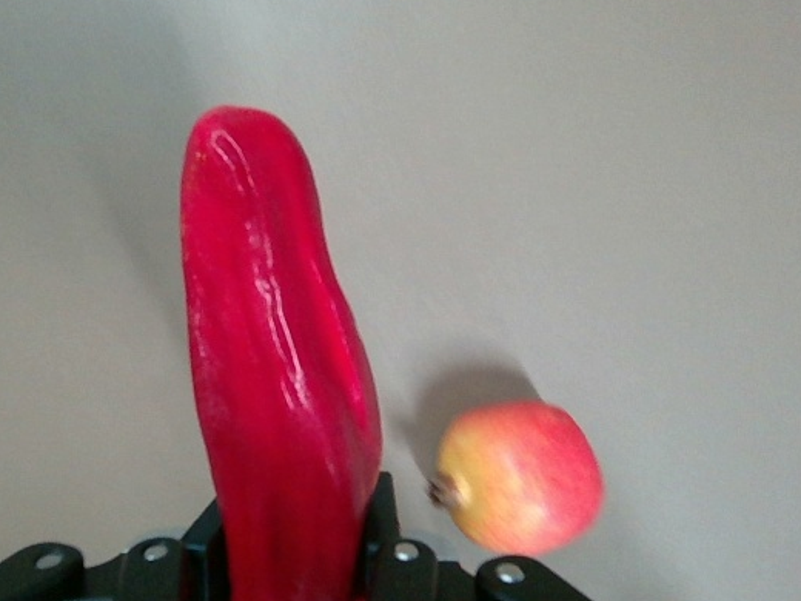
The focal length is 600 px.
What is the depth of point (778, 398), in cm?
34.1
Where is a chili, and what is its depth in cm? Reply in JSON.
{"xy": [279, 375], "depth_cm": 11.5}
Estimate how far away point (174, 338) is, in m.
0.322
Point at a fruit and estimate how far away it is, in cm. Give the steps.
Position in the image: (521, 478)
Edge pixels: (436, 469), (602, 484)
Size in the image = sqrt((602 - 436)**2 + (484 - 469)**2) = 167 px
True size ~ 7.8 cm
Distance = focal length * true size / size in the image = 600 * 7.8 / 167 = 28.0 cm
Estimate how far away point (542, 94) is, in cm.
31.8
